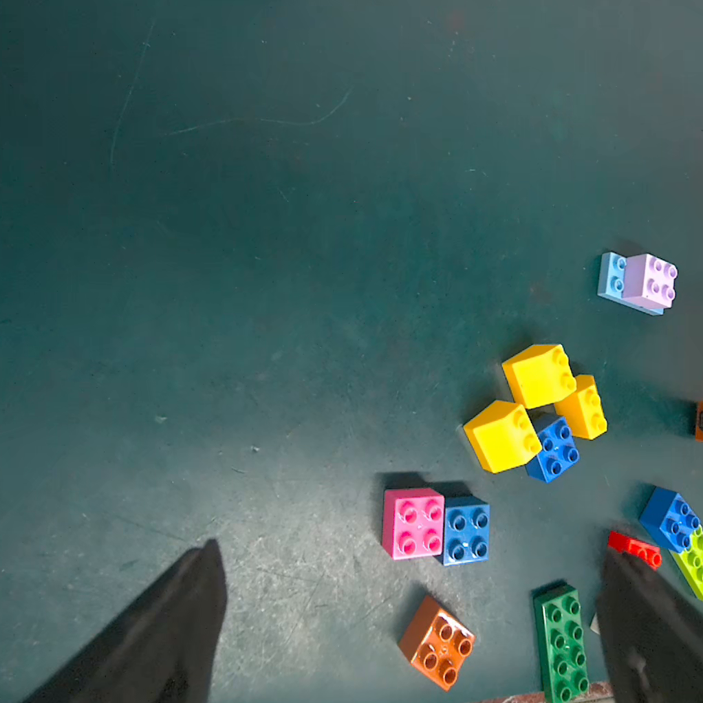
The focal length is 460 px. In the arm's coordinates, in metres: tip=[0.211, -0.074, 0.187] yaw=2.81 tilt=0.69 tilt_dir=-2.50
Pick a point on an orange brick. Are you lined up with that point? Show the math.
Orange brick: pixel (436, 644)
Going straight down, the gripper lands at: (280, 447)
Error right in the picture ≈ 0.087 m
Error up in the picture ≈ -0.109 m
Picture right, in the arm's axes = (cos(yaw), sin(yaw)) = (cos(2.81), sin(2.81)) = (-0.946, 0.326)
Picture up, in the arm's axes = (-sin(yaw), cos(yaw)) = (-0.326, -0.946)
Move = error right · picture right + error up · picture up = 0.087 · (-0.946, 0.326) + (-0.109) · (-0.326, -0.946) = (-0.047, 0.131) m
Target = tip + move = (0.211, -0.074) + (-0.047, 0.131) = (0.164, 0.057) m
Distance to move = √((-0.047)² + 0.131²) = 0.139 m
Lined up (within 0.02 m)? 0.139 ≥ 0.02, so no
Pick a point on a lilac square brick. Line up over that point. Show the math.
Lilac square brick: pixel (651, 274)
Going straight down, the gripper lands at: (280, 447)
Error right in the picture ≈ 0.260 m
Error up in the picture ≈ 0.104 m
Picture right, in the arm's axes = (cos(yaw), sin(yaw)) = (cos(2.81), sin(2.81)) = (-0.946, 0.326)
Picture up, in the arm's axes = (-sin(yaw), cos(yaw)) = (-0.326, -0.946)
Move = error right · picture right + error up · picture up = 0.260 · (-0.946, 0.326) + 0.104 · (-0.326, -0.946) = (-0.280, -0.014) m
Target = tip + move = (0.211, -0.074) + (-0.280, -0.014) = (-0.069, -0.088) m
Distance to move = √((-0.280)² + (-0.014)²) = 0.280 m
Already lined up (within 0.02 m)? 0.280 ≥ 0.02, so no
